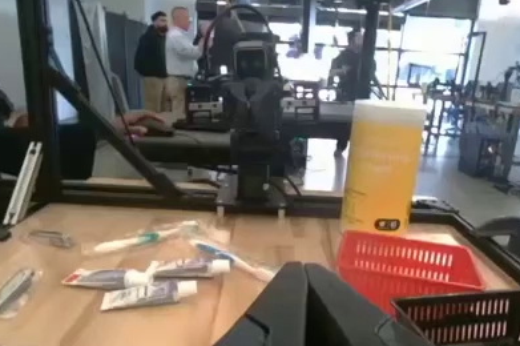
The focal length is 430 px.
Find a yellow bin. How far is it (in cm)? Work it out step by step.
Pixel: (386, 137)
Edge pixels: (349, 162), (416, 170)
Size in the image = sqrt((416 - 349)**2 + (170 - 162)**2) = 67 px
Real size ~ 9.9 cm
Depth = focal length * real size / size in the image = 430 * 9.9 / 67 = 63.5 cm
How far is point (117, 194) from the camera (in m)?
0.771
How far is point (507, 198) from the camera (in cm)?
399.5
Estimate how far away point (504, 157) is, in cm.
436.9
